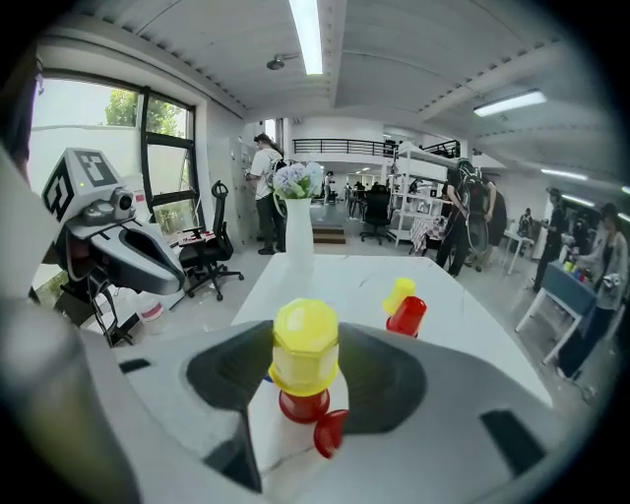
Question: which one is more distant point column 210, row 256 or the yellow cup at column 304, row 346
Answer: point column 210, row 256

Question: So which is further, point column 372, row 363 or point column 282, row 120?
Answer: point column 282, row 120

Question: Depth-wise, point column 265, row 170 or point column 216, row 317: which comes first?
Answer: point column 216, row 317

Question: distance camera point column 217, row 279
In centimetres, please. Leave out the unit.
Answer: 173

Question: please estimate depth for point column 356, row 216
In centimetres, please. Leave out the unit.
Answer: 385

